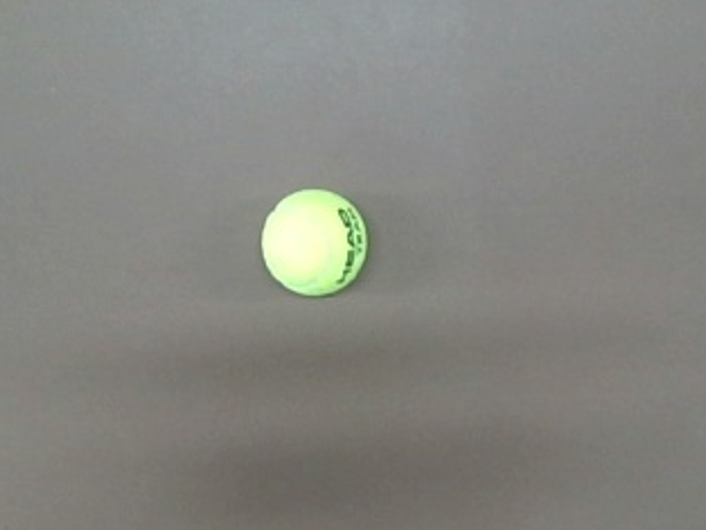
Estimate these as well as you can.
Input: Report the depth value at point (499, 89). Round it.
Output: 57 cm
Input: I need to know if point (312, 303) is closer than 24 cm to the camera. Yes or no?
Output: no
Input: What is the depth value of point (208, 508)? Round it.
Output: 61 cm
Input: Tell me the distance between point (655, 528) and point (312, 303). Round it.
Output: 29 cm
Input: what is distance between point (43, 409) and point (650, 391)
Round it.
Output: 42 cm
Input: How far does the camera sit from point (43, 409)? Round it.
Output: 61 cm
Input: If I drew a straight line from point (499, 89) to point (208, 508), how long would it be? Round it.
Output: 35 cm
